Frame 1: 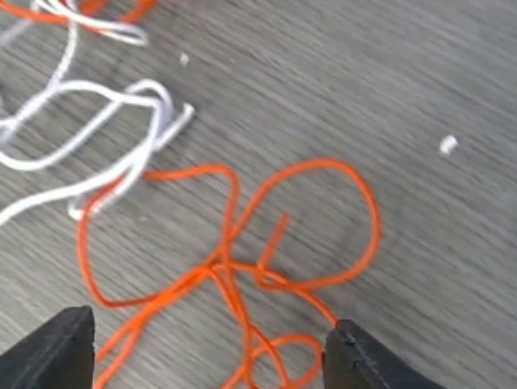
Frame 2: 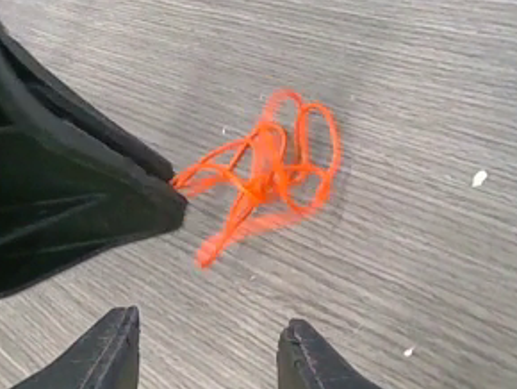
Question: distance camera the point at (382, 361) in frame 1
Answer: Approx. 114 mm.

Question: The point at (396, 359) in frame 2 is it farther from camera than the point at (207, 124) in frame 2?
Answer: No.

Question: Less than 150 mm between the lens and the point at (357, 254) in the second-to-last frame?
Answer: No.

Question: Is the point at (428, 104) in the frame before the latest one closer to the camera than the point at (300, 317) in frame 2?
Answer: Yes.

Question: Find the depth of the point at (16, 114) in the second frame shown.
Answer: Approx. 180 mm.

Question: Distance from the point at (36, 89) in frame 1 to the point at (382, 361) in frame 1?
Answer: Approx. 156 mm.

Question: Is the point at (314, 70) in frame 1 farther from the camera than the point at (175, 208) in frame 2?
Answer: No.

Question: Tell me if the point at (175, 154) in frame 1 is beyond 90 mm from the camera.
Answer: Yes.

